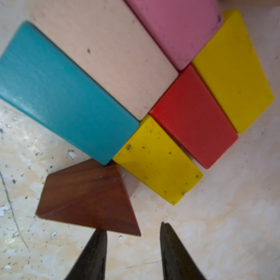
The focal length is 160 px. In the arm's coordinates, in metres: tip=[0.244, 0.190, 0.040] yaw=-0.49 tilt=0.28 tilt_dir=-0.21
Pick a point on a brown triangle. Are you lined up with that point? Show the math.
Brown triangle: pixel (87, 199)
Where the gripper would land: (133, 233)
Offset right in the picture ≈ -0.023 m
Offset up in the picture ≈ 0.028 m
Picture right, in the arm's axes = (cos(yaw), sin(yaw)) = (cos(-0.49), sin(-0.49)) = (0.882, -0.471)
Picture up, in the arm's axes = (-sin(yaw), cos(yaw)) = (0.471, 0.882)
Move = offset right * picture right + offset up * picture up = -0.023 * (0.882, -0.471) + 0.028 * (0.471, 0.882) = (-0.007, 0.036) m
New position = tip + move = (0.244, 0.190) + (-0.007, 0.036) = (0.237, 0.226) m
Distance to move = sqrt((-0.007)^2 + 0.036^2) = 0.037 m
Lined up (within 0.02 m)? 0.037 >= 0.02, so no
